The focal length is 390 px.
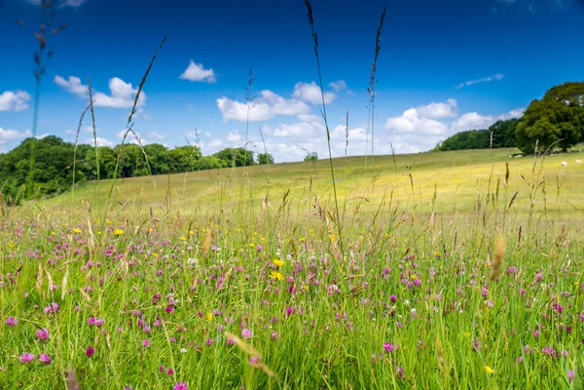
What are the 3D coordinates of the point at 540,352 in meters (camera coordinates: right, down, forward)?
(1.28, 0.81, 2.03)

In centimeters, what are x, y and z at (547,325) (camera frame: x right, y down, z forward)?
(156, 79, 240)

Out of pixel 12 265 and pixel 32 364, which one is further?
pixel 12 265

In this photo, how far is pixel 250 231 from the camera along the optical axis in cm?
505

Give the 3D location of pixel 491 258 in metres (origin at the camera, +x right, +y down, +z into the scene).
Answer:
(1.49, 0.48, 2.95)

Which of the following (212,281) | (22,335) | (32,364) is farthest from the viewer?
(212,281)

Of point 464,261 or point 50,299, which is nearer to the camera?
point 50,299

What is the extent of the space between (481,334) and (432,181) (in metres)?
35.5

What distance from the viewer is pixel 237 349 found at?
79.4 inches

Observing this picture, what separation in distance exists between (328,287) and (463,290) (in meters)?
1.16

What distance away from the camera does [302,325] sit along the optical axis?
2072 mm

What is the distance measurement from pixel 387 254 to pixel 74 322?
2777 mm

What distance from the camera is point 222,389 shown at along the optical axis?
5.26ft

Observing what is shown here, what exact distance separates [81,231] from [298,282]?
11.4 feet

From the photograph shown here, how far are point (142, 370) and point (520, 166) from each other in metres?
39.6

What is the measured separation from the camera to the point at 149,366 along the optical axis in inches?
68.7

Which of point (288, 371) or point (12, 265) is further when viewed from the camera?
point (12, 265)

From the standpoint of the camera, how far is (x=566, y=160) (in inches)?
1415

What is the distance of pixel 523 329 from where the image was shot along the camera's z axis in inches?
93.5

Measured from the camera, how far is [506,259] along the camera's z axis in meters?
4.75

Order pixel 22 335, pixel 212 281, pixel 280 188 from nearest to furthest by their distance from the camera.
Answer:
1. pixel 22 335
2. pixel 212 281
3. pixel 280 188

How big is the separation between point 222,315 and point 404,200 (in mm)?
26529

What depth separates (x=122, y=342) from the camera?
1924 mm
